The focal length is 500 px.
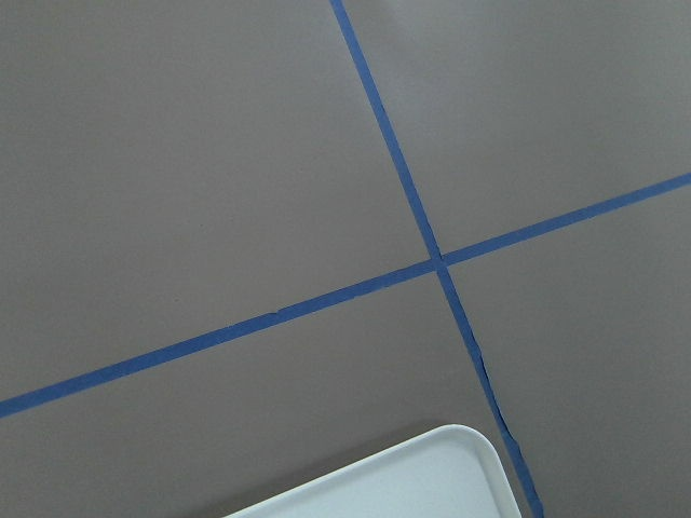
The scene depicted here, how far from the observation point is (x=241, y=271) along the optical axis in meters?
0.368

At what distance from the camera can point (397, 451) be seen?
1.166 ft

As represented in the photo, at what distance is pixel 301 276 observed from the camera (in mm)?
375

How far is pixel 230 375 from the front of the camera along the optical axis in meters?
0.350

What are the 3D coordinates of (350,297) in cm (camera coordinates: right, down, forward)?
(0.3, 2.7, 37.7)

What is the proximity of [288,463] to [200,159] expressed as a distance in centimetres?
23.1

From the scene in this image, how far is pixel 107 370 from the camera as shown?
13.28 inches

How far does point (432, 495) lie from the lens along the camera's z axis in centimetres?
35.3

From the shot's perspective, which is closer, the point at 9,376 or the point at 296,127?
the point at 9,376

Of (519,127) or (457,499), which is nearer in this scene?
(457,499)

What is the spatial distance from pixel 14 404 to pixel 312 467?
7.83 inches

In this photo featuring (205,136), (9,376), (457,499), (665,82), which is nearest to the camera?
(9,376)

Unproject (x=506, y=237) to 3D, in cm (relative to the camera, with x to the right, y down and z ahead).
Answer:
(13.2, -2.0, 41.1)

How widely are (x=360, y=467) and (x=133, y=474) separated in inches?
5.90

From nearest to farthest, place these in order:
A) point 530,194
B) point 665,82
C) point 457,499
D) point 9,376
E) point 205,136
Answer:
point 9,376, point 457,499, point 205,136, point 530,194, point 665,82

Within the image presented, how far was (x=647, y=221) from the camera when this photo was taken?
17.23 inches

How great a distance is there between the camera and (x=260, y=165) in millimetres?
389

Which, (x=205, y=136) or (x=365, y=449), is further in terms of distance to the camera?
(x=205, y=136)

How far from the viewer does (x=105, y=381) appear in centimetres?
33.5

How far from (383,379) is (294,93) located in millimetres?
237

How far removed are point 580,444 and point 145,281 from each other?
1.130 ft

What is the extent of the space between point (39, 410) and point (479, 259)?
33.1cm

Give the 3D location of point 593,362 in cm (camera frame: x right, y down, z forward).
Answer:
(19.6, 8.0, 39.9)
